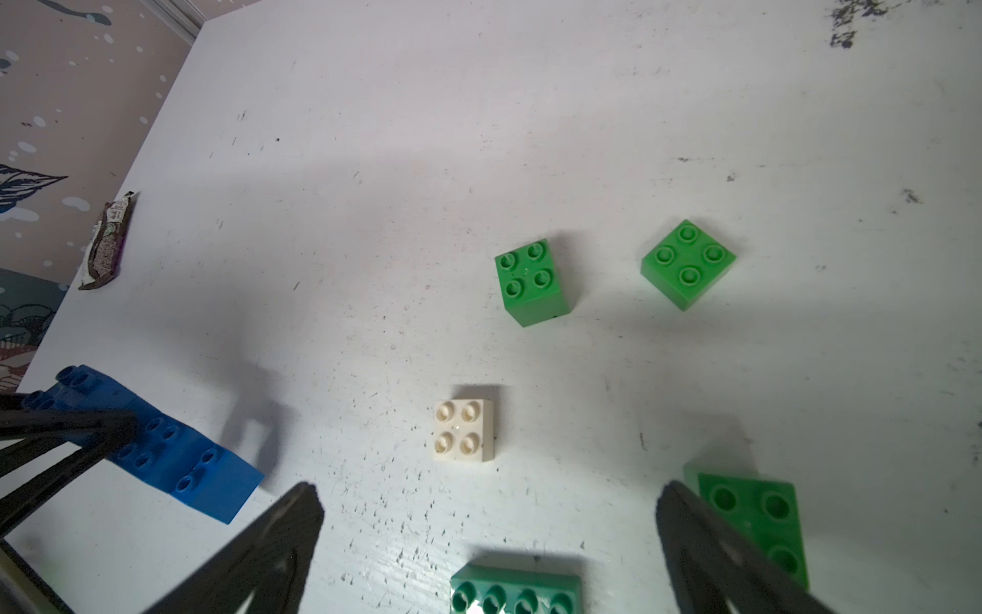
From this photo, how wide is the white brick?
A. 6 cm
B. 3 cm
B. 3 cm

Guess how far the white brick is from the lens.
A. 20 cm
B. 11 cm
A. 20 cm

